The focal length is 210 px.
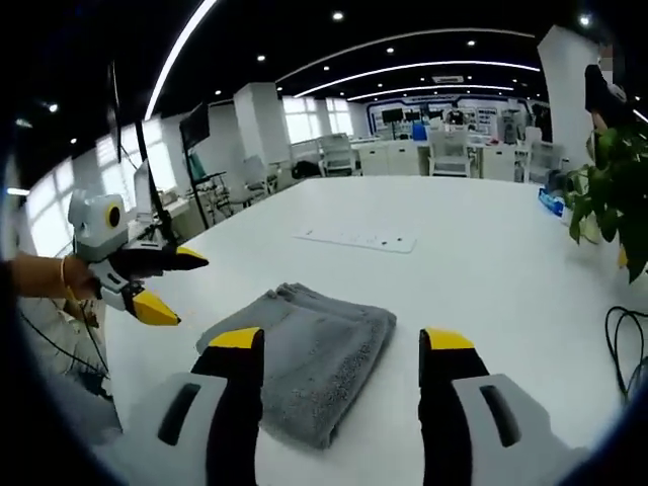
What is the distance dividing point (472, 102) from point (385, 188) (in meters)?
6.663

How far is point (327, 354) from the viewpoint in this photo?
0.197 meters

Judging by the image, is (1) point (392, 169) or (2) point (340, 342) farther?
(1) point (392, 169)

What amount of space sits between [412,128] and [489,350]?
3448mm

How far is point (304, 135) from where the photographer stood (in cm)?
550.5

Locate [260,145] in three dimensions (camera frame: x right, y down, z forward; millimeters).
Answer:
(-1494, -1851, 3896)

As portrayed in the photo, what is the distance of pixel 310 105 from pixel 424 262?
662.1cm

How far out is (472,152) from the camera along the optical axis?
6.568ft

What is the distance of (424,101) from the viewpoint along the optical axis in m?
5.211

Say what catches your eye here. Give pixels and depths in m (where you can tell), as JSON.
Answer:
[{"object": "power strip", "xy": [353, 240], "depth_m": 0.463}, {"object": "bench", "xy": [486, 263], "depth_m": 0.301}, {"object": "plant", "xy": [613, 197]}]

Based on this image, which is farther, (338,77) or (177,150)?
(338,77)

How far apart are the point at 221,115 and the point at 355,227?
17.465ft

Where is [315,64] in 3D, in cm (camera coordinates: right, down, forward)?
(-39.5, -355.6, 336.8)

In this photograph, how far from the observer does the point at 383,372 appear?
19.2cm

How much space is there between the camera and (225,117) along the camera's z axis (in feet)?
13.541

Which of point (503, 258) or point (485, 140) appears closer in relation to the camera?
point (503, 258)

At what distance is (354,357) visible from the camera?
0.615 ft

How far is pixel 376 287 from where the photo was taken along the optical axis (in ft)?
1.051
